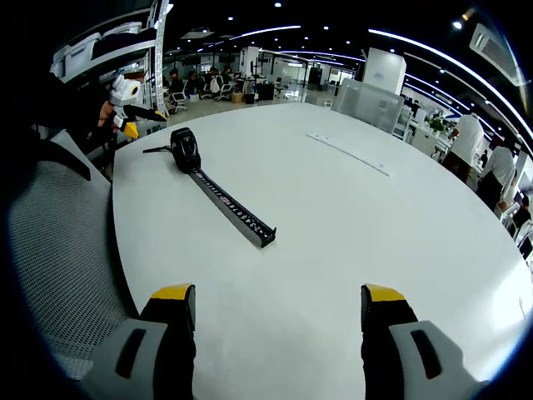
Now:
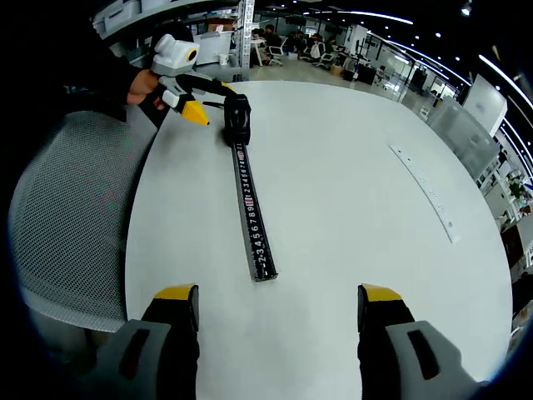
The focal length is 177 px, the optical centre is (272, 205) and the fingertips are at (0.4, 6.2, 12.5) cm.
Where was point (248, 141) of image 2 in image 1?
[200, 164]
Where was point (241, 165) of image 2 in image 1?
[204, 180]
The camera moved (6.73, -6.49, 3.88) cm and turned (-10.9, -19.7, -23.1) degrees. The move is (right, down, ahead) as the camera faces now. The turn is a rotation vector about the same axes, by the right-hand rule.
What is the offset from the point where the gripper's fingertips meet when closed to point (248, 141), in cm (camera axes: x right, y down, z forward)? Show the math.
Match in image 1: (200, 164)
Lens distortion: too large to triangulate
Depth ≈ 30.7 cm
Right of the camera ≈ -4.4 cm
Down from the camera ≈ -11.7 cm
From the fingertips = (right, down, depth) - fingertips = (-4.4, -11.7, 30.7) - (0.4, 6.2, 12.5) = (-4.8, -17.9, 18.2) cm
Between the fingers? no
